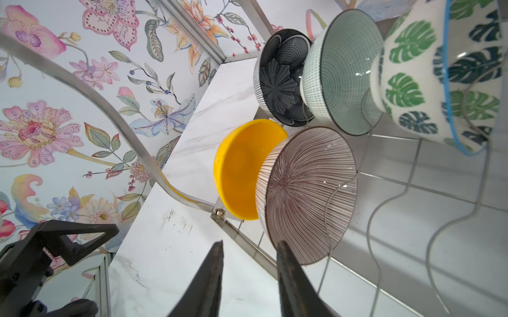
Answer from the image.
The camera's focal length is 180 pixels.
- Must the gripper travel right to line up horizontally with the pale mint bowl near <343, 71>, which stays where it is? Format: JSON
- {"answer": true}
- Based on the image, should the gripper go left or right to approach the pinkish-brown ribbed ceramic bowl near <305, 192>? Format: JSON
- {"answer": "right"}
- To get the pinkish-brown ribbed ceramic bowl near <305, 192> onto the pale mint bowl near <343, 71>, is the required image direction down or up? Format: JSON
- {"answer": "up"}
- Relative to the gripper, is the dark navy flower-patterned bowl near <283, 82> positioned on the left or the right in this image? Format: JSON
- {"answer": "right"}
